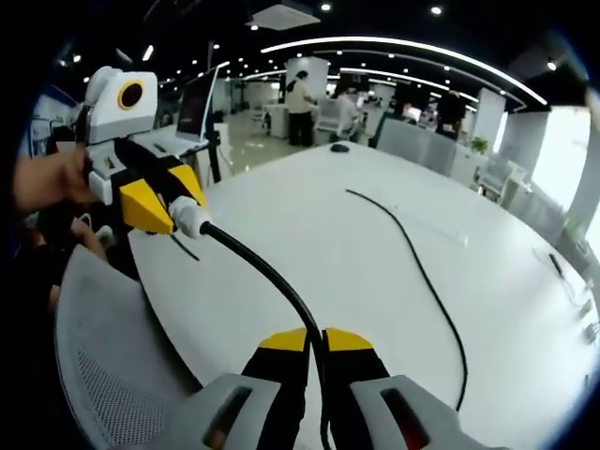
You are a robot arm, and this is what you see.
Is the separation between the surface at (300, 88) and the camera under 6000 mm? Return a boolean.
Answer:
true
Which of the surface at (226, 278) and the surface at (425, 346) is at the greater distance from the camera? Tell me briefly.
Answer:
the surface at (226, 278)
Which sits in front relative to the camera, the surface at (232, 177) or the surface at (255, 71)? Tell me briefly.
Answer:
Closer: the surface at (232, 177)
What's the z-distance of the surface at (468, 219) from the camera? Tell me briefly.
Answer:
Roughly 533 mm.
